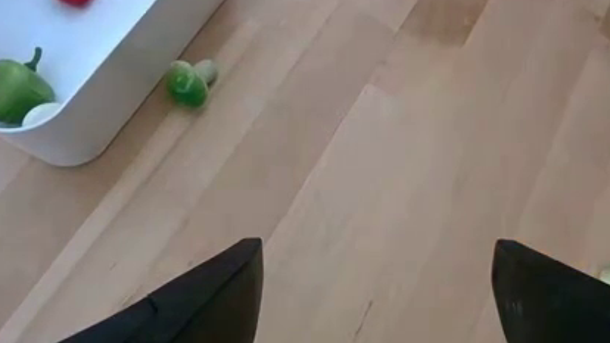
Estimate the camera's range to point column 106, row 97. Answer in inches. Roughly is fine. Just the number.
10
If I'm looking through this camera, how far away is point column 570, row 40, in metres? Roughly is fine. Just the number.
0.37
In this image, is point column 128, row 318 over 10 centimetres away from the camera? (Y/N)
N
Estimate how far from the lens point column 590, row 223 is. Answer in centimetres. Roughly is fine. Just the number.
33
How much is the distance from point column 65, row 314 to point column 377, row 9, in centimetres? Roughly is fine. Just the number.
28
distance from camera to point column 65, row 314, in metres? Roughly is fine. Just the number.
0.27
